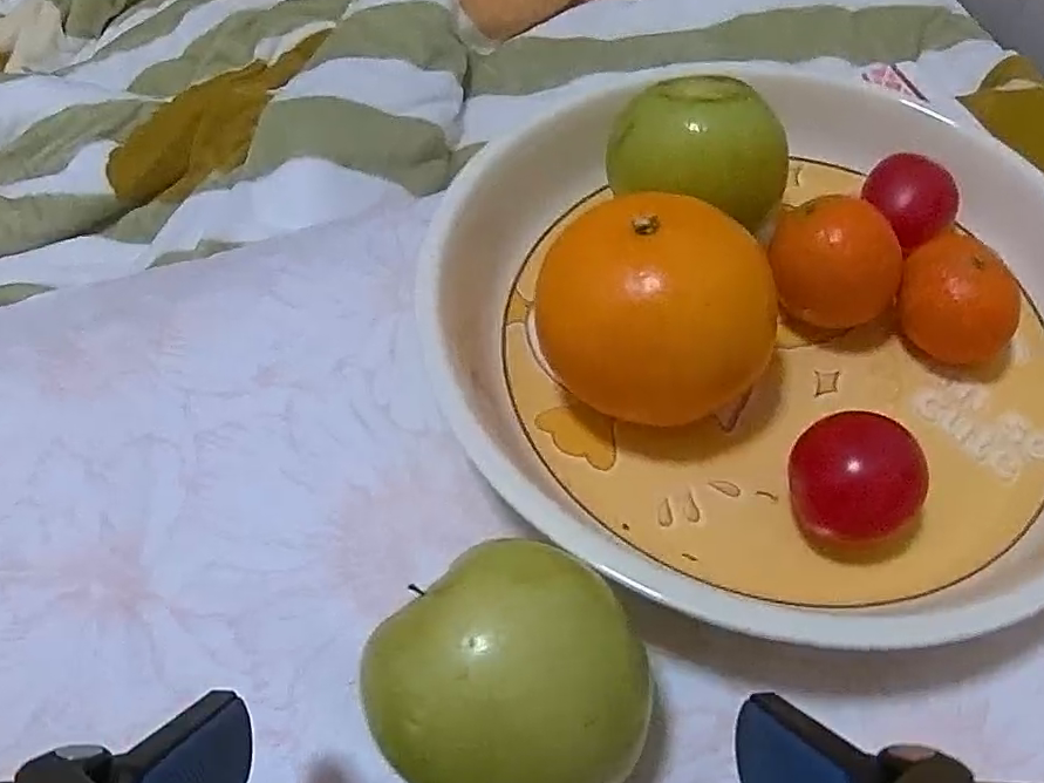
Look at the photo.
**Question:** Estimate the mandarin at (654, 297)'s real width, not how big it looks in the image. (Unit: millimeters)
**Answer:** 56 mm.

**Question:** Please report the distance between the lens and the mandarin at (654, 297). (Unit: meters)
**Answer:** 0.185 m.

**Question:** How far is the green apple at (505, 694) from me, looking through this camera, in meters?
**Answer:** 0.147 m.

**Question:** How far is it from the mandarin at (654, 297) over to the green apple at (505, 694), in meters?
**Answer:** 0.092 m.

